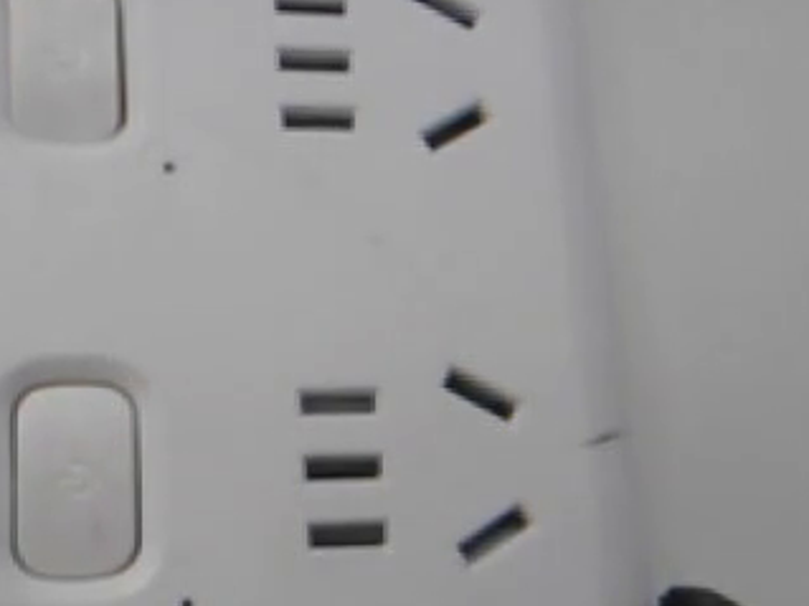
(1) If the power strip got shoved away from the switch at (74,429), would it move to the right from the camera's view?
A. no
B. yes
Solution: B
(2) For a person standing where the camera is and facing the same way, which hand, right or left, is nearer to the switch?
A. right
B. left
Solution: B
